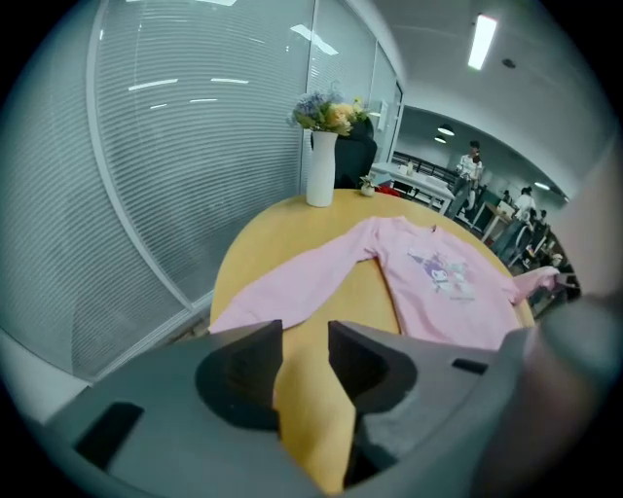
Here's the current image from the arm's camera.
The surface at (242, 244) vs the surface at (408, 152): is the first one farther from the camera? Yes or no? No
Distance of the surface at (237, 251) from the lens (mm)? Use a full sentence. Relative to the camera, the surface at (237, 251) sits at a depth of 295 mm.
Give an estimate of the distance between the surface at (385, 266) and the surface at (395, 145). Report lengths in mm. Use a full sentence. The distance of the surface at (385, 266) from the surface at (395, 145) is about 4023 mm.
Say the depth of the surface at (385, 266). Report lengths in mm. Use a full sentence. The distance between the camera and the surface at (385, 266) comes out to 268 mm.
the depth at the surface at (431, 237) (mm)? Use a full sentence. Measured from the camera, the surface at (431, 237) is 385 mm away.
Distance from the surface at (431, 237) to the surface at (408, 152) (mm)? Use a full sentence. The actual distance between the surface at (408, 152) and the surface at (431, 237) is close to 4044 mm.
